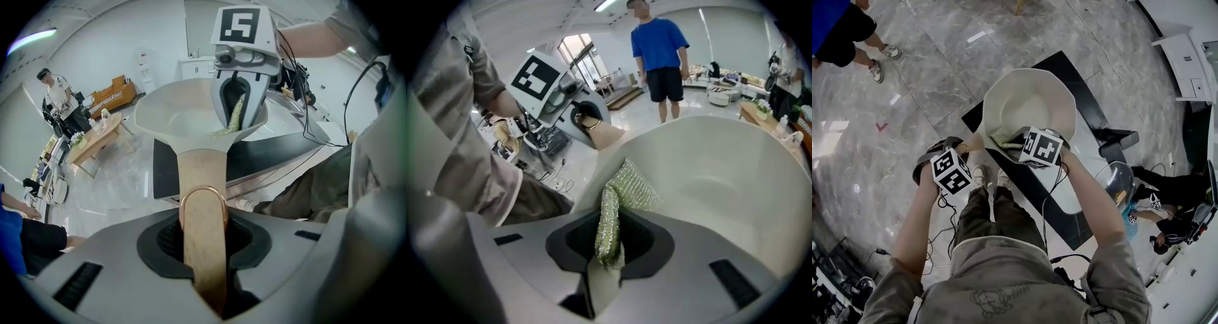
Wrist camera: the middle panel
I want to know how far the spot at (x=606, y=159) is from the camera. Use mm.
120 millimetres
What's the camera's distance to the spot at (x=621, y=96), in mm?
2901 millimetres
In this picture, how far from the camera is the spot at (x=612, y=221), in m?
0.078 metres
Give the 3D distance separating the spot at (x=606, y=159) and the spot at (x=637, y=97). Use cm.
347.5 centimetres
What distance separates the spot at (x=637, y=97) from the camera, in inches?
108.8 inches
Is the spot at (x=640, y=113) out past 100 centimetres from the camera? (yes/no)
yes
